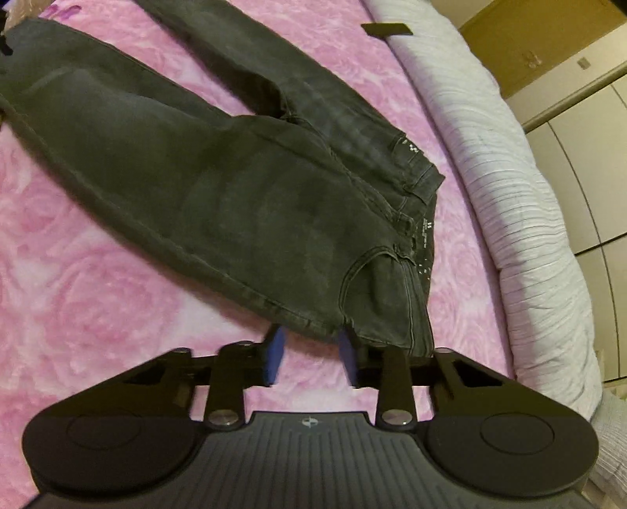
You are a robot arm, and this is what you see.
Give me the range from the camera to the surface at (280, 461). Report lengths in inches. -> approximately 1.7 inches
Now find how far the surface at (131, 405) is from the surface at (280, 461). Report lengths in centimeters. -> approximately 3.7 centimeters
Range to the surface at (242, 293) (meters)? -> approximately 0.196 meters
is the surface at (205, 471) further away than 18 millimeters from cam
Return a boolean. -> true
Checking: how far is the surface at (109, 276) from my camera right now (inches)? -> approximately 7.3 inches
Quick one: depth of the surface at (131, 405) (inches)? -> approximately 2.1 inches
